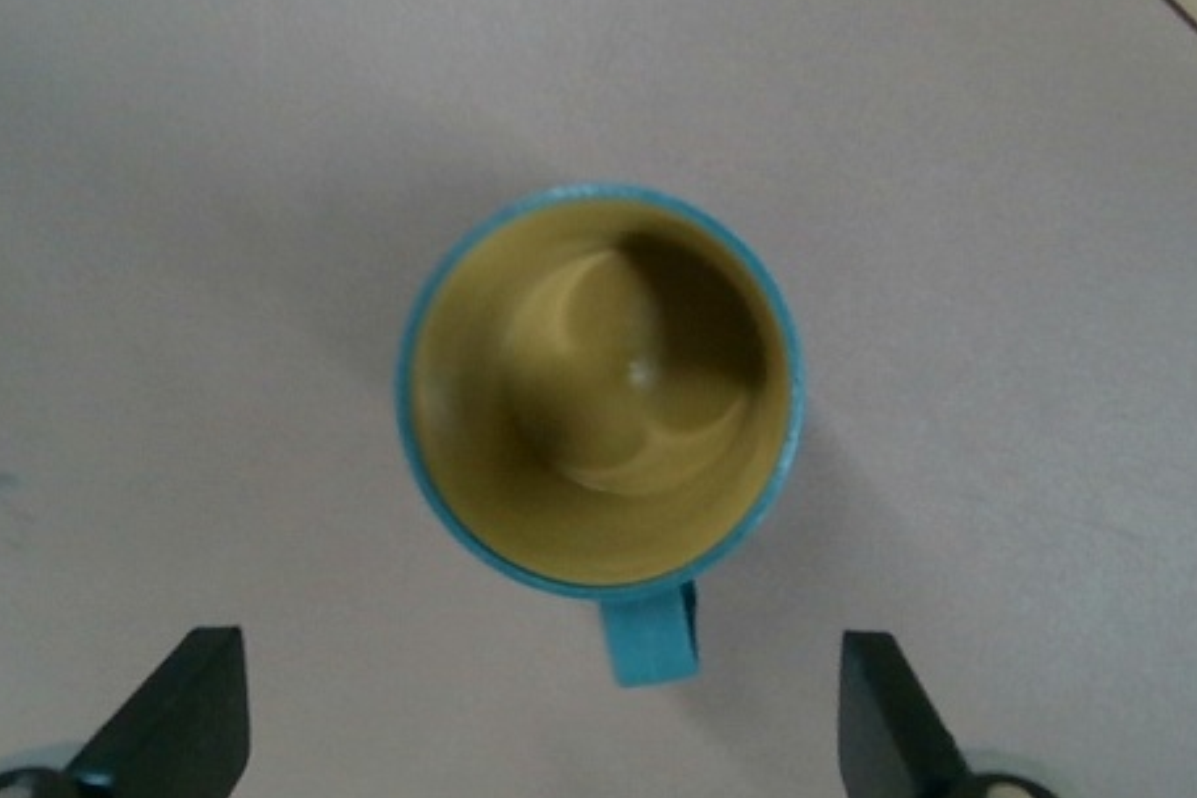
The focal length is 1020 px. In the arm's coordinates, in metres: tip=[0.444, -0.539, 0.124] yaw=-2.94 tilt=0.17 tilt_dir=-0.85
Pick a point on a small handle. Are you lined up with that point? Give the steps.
Small handle: pixel (647, 628)
Spot straight below the gripper: (611, 543)
Gap right in the picture ≈ 0.014 m
Gap up in the picture ≈ -0.003 m
Picture right, in the arm's axes = (cos(yaw), sin(yaw)) = (cos(-2.94), sin(-2.94)) = (-0.980, -0.200)
Picture up, in the arm's axes = (-sin(yaw), cos(yaw)) = (0.200, -0.980)
Move = gap right × picture right + gap up × picture up = 0.014 × (-0.980, -0.200) + (-0.003) × (0.200, -0.980) = (-0.014, 0.000) m
New position = tip + move = (0.444, -0.539) + (-0.014, 0.000) = (0.430, -0.539) m
Length of the move = √((-0.014)² + 0.000²) = 0.014 m
Lined up (within 0.02 m)? 0.014 < 0.02, so yes
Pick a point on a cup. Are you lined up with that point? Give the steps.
Cup: pixel (602, 379)
Spot straight below the gripper: (611, 543)
Gap right in the picture ≈ -0.002 m
Gap up in the picture ≈ 0.048 m
Picture right, in the arm's axes = (cos(yaw), sin(yaw)) = (cos(-2.94), sin(-2.94)) = (-0.980, -0.200)
Picture up, in the arm's axes = (-sin(yaw), cos(yaw)) = (0.200, -0.980)
Move = gap right × picture right + gap up × picture up = -0.002 × (-0.980, -0.200) + 0.048 × (0.200, -0.980) = (0.012, -0.047) m
New position = tip + move = (0.444, -0.539) + (0.012, -0.047) = (0.456, -0.586) m
Length of the move = √(0.012² + (-0.047)²) = 0.049 m
Lined up (within 0.02 m)? 0.049 ≥ 0.02, so no
